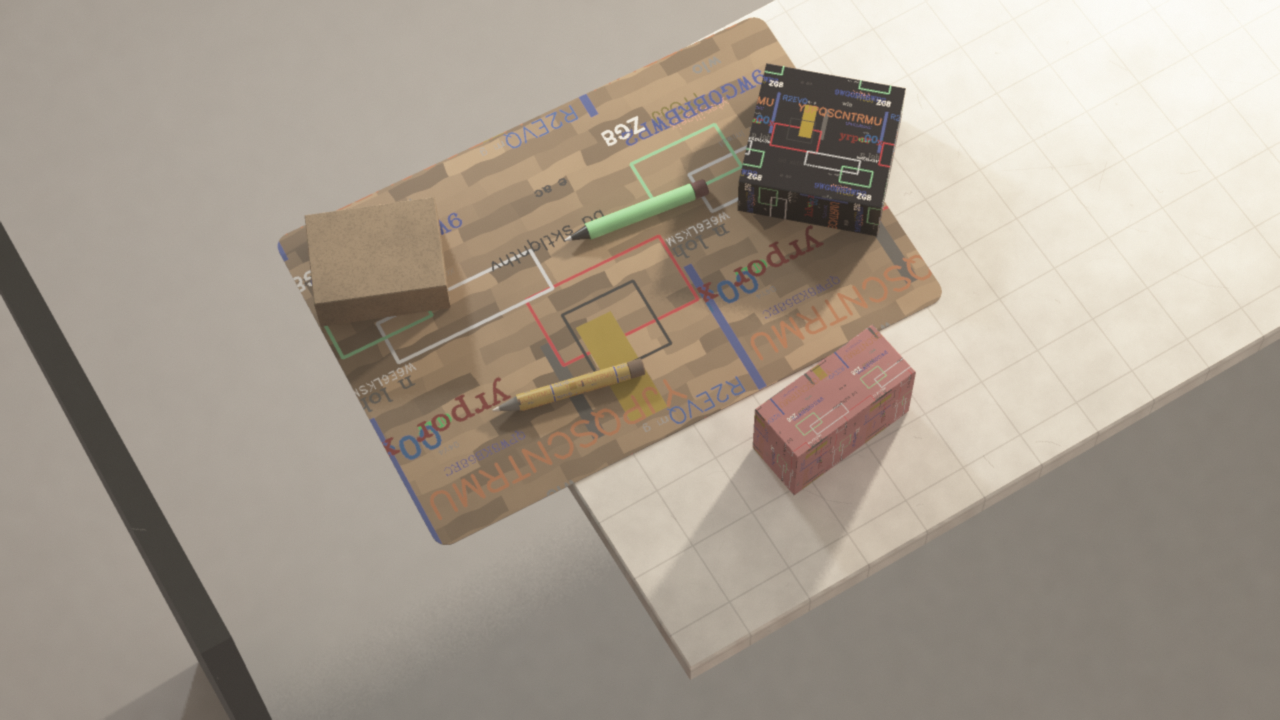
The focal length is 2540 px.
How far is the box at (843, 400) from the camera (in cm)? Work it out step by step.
Actual span ≈ 14.2 cm
Edge pixels: (764, 460), (902, 358)
Span in the image = √((902 − 764)² + (460 − 358)²) = 172 px
Depth = focal length × actual span ÷ span in the image = 2540 × 14.2 ÷ 172 = 209.7 cm
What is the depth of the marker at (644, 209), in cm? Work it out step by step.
Actual span ≈ 13.3 cm
Edge pixels: (565, 240), (707, 186)
Span in the image = √((707 − 565)² + (240 − 186)²) = 152 px
Depth = focal length × actual span ÷ span in the image = 2540 × 13.3 ÷ 152 = 222.2 cm
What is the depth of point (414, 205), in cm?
217.7
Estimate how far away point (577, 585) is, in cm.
289.6
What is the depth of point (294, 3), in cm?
324.3
